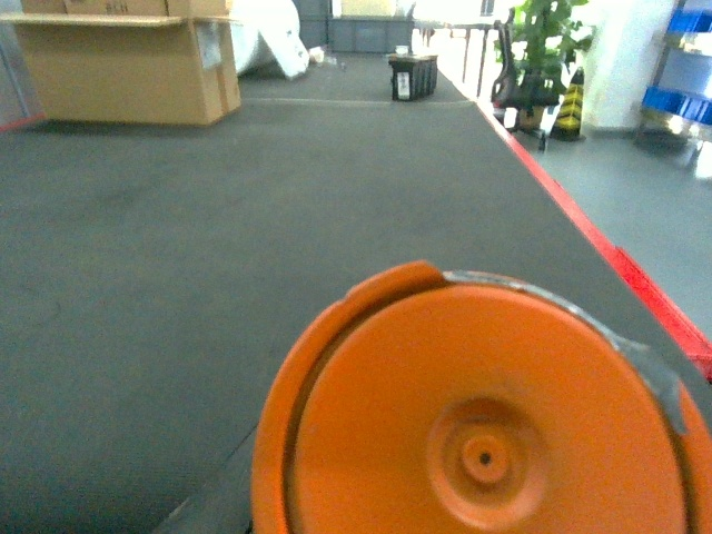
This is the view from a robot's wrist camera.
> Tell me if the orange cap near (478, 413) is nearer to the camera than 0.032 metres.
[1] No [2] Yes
1
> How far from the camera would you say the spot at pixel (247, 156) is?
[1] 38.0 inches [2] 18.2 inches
1
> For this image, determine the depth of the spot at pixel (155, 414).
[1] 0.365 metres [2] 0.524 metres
1
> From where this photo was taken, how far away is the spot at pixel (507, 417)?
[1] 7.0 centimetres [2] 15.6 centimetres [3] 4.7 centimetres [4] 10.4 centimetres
1
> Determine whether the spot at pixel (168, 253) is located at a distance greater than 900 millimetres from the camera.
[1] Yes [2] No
2
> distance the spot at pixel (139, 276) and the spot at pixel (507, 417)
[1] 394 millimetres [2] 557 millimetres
2
